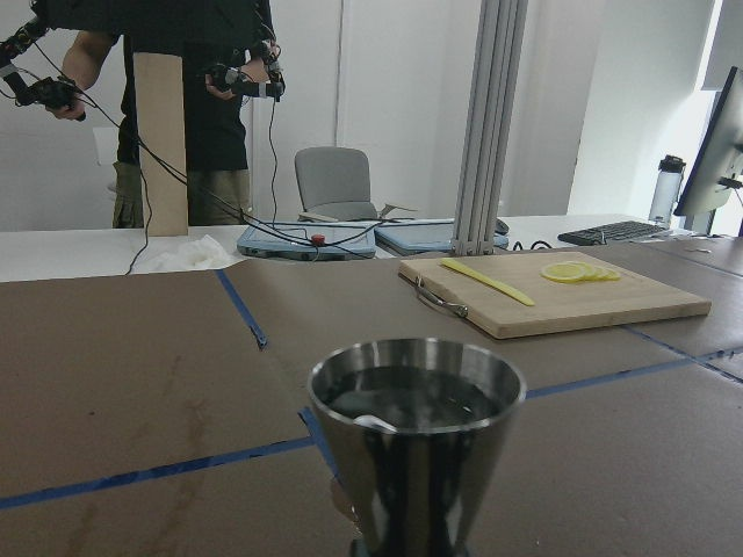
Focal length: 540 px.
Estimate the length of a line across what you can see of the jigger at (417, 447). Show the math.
Physical span ≈ 5.8 cm
Opposite edges: (326, 447), (502, 447)
Span in the image = 502 - 326 = 176 px
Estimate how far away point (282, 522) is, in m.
0.301
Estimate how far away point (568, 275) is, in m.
0.718
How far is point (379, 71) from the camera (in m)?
2.698
